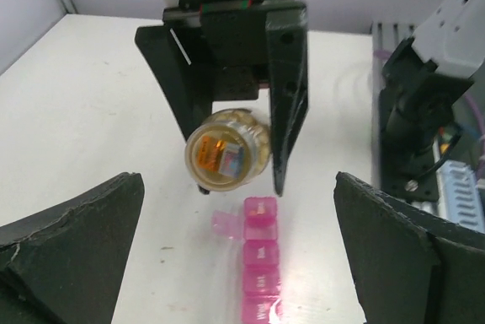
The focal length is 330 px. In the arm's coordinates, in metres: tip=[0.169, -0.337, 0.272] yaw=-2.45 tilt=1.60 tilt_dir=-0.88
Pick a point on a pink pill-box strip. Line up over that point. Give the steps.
Pink pill-box strip: pixel (261, 306)
Where the gripper would land: (259, 314)
Gap right in the picture ≈ 0.003 m
Gap up in the picture ≈ 0.007 m
Picture right, in the arm's axes = (cos(yaw), sin(yaw)) = (cos(-2.45), sin(-2.45)) = (-0.770, -0.638)
Picture up, in the arm's axes = (-sin(yaw), cos(yaw)) = (0.638, -0.770)
Move = gap right * picture right + gap up * picture up = 0.003 * (-0.770, -0.638) + 0.007 * (0.638, -0.770) = (0.002, -0.007) m
Target = tip + move = (0.169, -0.337) + (0.002, -0.007) = (0.171, -0.344) m
Length of the move = sqrt(0.002^2 + (-0.007)^2) = 0.007 m
Lined up before moving (within 0.02 m)? 0.007 < 0.02, so yes
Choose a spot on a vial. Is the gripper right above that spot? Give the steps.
Vial: pixel (227, 152)
Where the gripper would land: (259, 314)
Gap right in the picture ≈ -0.006 m
Gap up in the picture ≈ 0.030 m
Picture right, in the arm's axes = (cos(yaw), sin(yaw)) = (cos(-2.45), sin(-2.45)) = (-0.770, -0.638)
Picture up, in the arm's axes = (-sin(yaw), cos(yaw)) = (0.638, -0.770)
Move = gap right * picture right + gap up * picture up = -0.006 * (-0.770, -0.638) + 0.030 * (0.638, -0.770) = (0.024, -0.019) m
Target = tip + move = (0.169, -0.337) + (0.024, -0.019) = (0.193, -0.356) m
Length of the move = sqrt(0.024^2 + (-0.019)^2) = 0.031 m
Lined up (within 0.02 m)? 0.031 >= 0.02, so no
